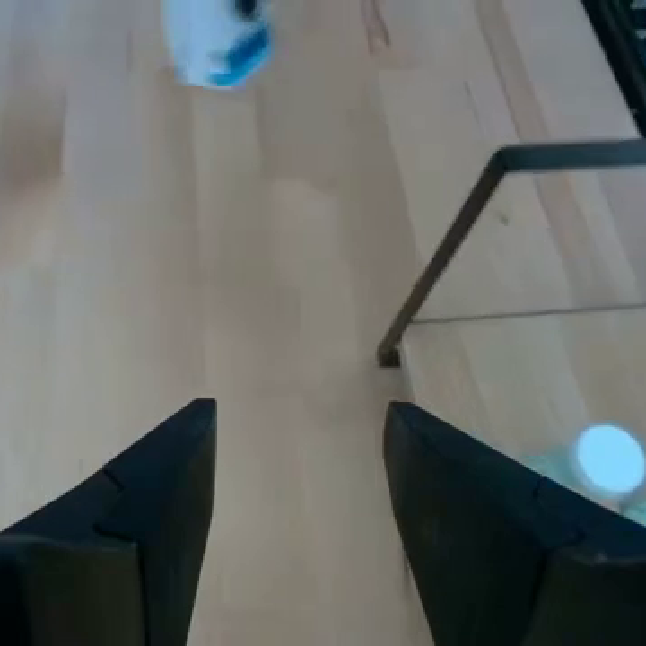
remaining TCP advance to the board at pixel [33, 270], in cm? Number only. 26.6
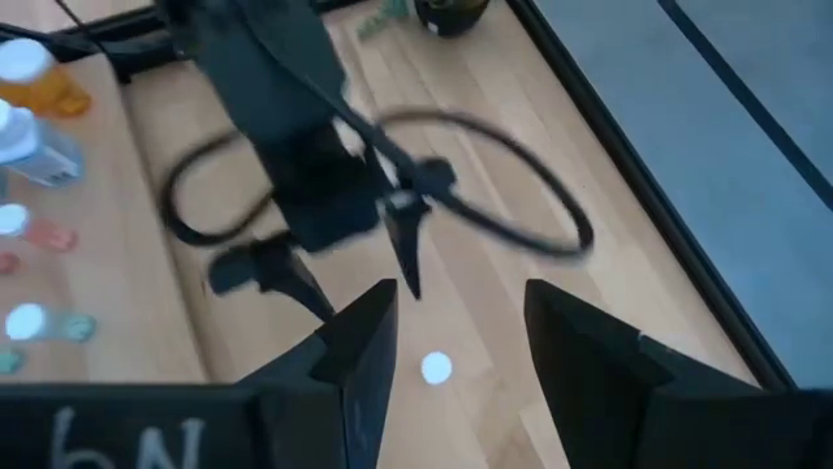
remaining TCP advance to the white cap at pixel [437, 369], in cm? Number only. 24.8
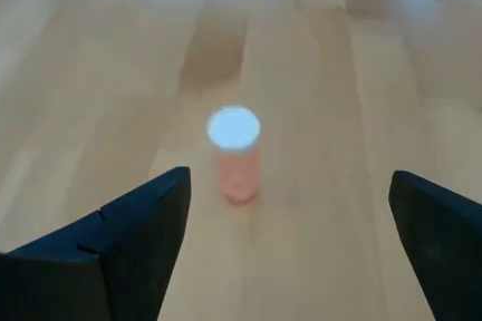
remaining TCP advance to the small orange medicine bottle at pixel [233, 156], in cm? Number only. 6.5
